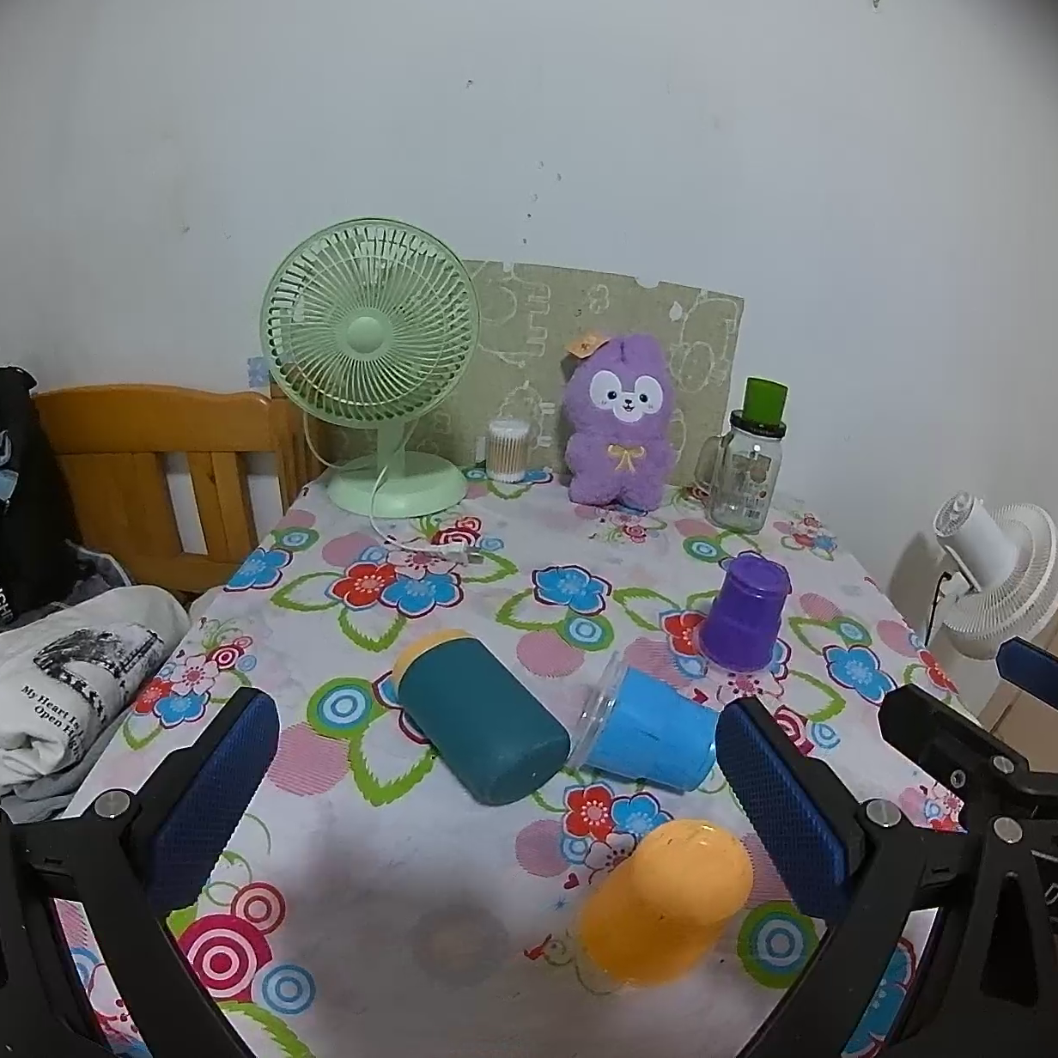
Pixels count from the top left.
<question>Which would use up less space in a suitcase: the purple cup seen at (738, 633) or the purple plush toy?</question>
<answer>the purple cup</answer>
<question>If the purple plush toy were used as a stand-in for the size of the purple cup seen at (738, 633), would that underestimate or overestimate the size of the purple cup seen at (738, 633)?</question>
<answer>overestimate</answer>
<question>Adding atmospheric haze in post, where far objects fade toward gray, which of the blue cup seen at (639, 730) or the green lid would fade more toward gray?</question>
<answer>the green lid</answer>
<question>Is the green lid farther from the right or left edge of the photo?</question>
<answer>left</answer>
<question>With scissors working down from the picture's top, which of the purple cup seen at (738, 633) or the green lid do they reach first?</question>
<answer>the green lid</answer>
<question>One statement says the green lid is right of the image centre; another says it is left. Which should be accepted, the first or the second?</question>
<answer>the first</answer>
